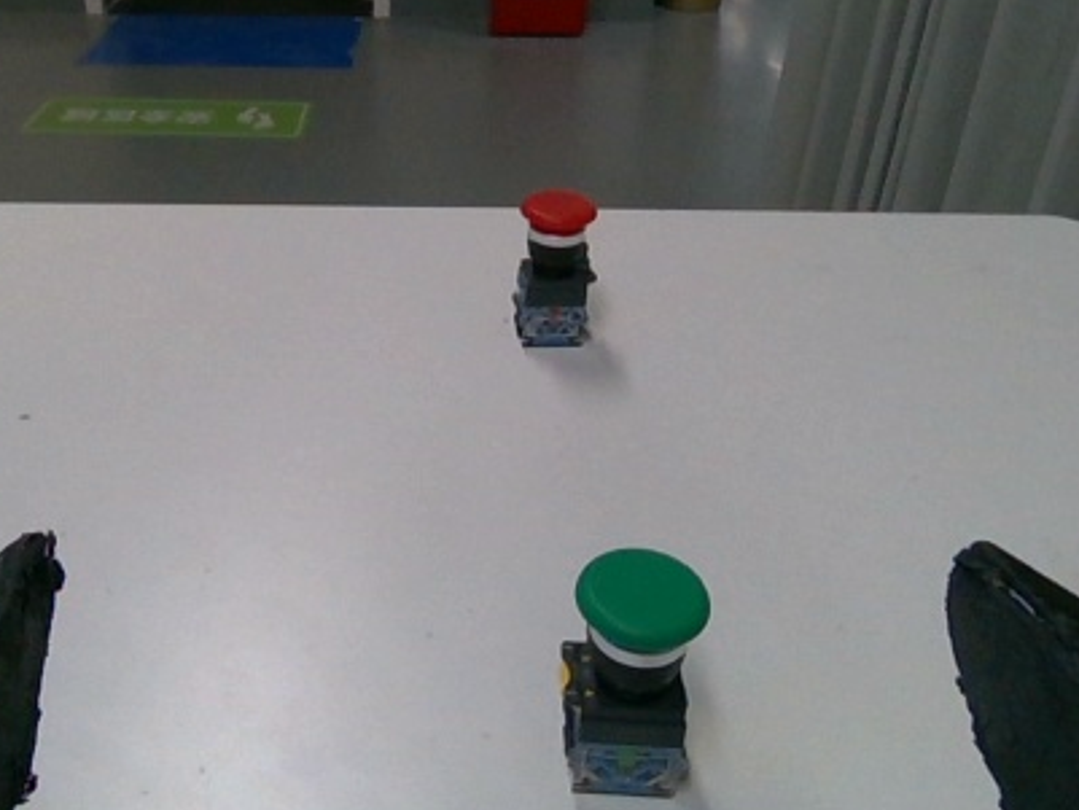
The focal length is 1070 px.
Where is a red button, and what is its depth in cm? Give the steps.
Pixel: (555, 211)
Opposite edges: (523, 212), (596, 212)
Apparent size = 596 - 523 = 73 px
True size: about 3.6 cm
Distance = focal length * true size / apparent size = 1070 * 3.6 / 73 = 52.8 cm
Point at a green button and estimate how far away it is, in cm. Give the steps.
Pixel: (644, 601)
Opposite edges: (577, 601), (709, 601)
Apparent size = 709 - 577 = 132 px
True size: about 3.6 cm
Distance = focal length * true size / apparent size = 1070 * 3.6 / 132 = 29.2 cm
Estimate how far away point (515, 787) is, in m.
0.33
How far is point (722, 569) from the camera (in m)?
0.42
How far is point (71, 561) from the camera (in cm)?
42.3
